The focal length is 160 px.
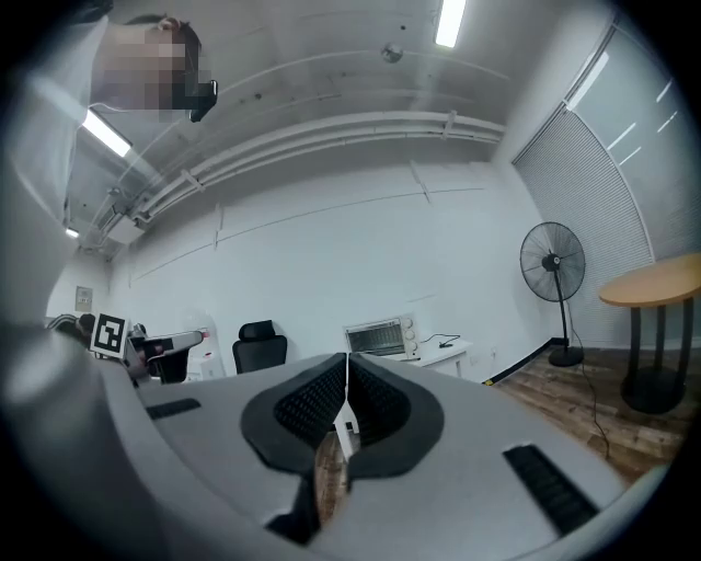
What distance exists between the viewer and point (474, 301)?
4.412 feet

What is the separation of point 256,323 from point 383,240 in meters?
1.41

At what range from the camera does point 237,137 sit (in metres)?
1.30

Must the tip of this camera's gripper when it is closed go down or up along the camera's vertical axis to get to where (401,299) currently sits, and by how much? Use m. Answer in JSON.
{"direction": "down", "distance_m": 0.174}

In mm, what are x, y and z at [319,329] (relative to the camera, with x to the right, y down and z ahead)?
(-255, 484, 1387)

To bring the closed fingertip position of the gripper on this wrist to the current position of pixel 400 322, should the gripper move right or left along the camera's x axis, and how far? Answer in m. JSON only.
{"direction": "right", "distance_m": 0.281}

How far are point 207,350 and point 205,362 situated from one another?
15.1 cm

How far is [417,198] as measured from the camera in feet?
5.28

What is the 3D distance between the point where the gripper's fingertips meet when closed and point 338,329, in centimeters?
134.2

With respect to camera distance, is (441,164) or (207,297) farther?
(441,164)

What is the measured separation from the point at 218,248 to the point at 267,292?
896 mm

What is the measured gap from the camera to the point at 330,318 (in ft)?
4.60

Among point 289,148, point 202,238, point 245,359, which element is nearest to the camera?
point 245,359

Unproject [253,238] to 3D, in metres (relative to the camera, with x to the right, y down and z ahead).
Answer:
(-1.023, -0.382, 1.622)

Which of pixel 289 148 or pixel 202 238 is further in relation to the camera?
pixel 202 238

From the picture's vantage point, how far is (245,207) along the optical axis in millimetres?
1733

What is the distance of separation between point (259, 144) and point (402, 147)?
1.73m

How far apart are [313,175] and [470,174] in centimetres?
198.8

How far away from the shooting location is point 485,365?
3.927ft

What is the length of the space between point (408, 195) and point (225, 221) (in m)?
2.17

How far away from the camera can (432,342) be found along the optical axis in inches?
39.81

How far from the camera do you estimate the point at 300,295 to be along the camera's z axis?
1459 mm

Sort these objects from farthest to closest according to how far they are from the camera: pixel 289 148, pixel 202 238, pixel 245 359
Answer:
pixel 202 238, pixel 289 148, pixel 245 359

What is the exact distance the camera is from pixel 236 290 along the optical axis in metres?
1.50

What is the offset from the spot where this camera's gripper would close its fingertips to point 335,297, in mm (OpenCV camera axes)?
(-106, 156, 1332)

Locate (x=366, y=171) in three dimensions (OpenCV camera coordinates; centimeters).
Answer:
(20.7, -118.9, 173.9)

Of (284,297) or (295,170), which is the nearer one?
(284,297)
